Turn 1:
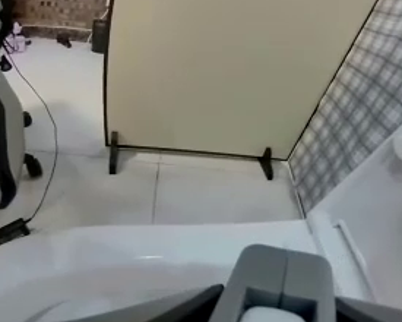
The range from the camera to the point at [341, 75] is 755 mm.
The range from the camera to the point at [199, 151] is 1031 mm.
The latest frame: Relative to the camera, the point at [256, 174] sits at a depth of 1005 mm.
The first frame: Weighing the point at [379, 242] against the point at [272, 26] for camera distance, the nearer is the point at [379, 242].
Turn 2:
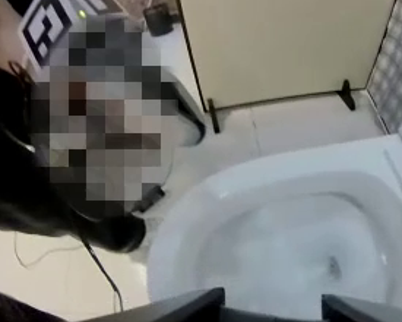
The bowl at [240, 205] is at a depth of 356 mm.
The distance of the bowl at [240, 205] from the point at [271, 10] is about 754 mm.
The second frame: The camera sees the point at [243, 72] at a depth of 927 mm.
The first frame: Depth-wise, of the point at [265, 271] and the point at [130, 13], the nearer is the point at [265, 271].
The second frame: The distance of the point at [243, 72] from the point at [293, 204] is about 703 mm.
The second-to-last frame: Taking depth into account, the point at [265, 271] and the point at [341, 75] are 948 mm apart.
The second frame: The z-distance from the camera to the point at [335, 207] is 390 mm.
